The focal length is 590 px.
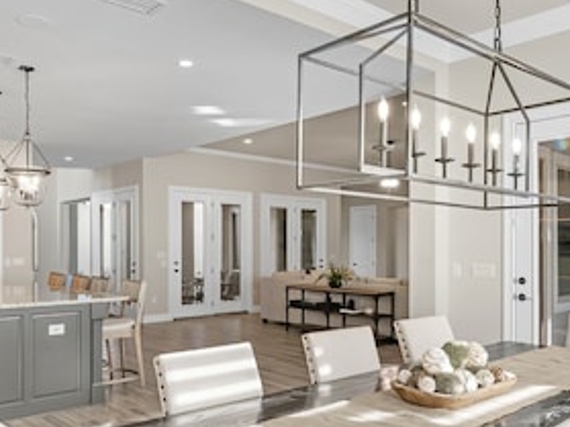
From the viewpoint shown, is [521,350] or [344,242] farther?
[344,242]

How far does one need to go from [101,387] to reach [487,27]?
13.6 ft

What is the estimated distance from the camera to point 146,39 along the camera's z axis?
439 cm

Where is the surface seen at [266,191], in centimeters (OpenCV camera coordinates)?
(-38, -39, 1148)

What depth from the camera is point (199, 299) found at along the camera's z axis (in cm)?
1044

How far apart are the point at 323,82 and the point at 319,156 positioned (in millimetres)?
4940

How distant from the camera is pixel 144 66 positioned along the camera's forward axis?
16.6ft

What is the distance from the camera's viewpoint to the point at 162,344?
748 cm

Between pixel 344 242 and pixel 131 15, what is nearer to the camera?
pixel 131 15

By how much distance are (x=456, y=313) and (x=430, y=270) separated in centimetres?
43

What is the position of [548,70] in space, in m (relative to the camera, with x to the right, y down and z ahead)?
(1.95, -1.04, 4.62)

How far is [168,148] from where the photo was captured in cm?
895

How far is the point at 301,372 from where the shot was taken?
5.84 metres

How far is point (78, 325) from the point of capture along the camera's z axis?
4580 millimetres

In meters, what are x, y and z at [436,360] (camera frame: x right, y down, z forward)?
(0.55, 0.54, 2.15)

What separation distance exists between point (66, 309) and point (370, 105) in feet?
12.8

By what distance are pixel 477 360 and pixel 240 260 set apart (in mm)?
8888

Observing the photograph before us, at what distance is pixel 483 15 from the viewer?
4494 mm

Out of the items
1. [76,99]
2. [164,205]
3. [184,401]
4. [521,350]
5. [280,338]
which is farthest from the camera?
[164,205]

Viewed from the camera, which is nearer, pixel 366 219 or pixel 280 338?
pixel 280 338

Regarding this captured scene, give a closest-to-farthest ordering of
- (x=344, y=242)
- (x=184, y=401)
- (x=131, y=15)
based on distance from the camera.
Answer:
1. (x=184, y=401)
2. (x=131, y=15)
3. (x=344, y=242)

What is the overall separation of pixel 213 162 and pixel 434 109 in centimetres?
610

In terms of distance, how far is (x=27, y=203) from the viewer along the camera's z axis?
19.8 feet
